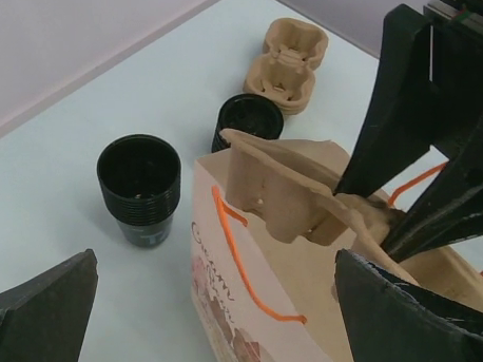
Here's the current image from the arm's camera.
Question: Width of the black cup please.
Answer: About 8.2 cm, judging by the image.

Question: Estimate depth: the black cup.
Answer: About 50.5 cm.

Question: Straight-line distance, the black cup seen at (138, 184) to the paper bag seen at (247, 357)?
Answer: It comes to 25.3 cm.

